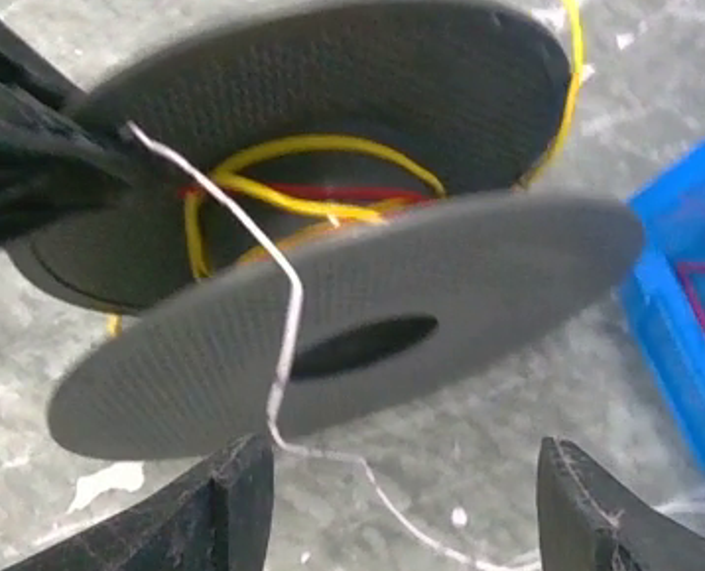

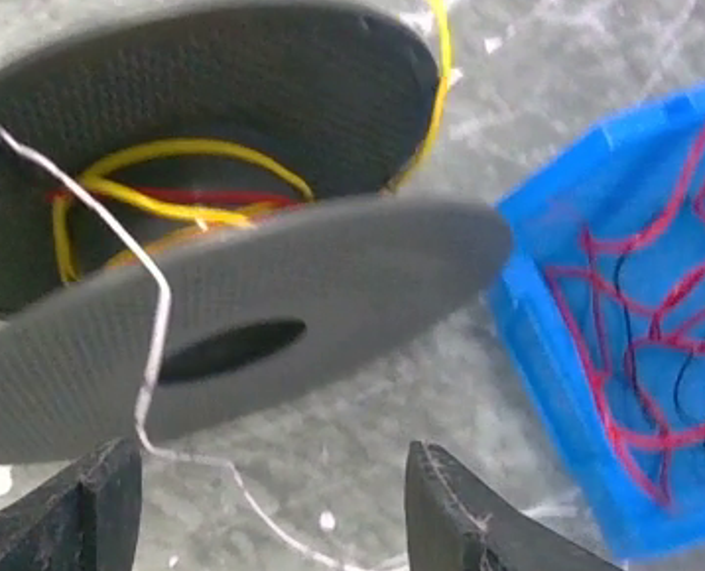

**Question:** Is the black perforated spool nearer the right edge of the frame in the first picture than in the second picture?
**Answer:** yes

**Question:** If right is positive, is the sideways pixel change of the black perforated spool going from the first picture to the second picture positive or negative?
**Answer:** negative

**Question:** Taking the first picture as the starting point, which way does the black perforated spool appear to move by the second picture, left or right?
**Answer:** left

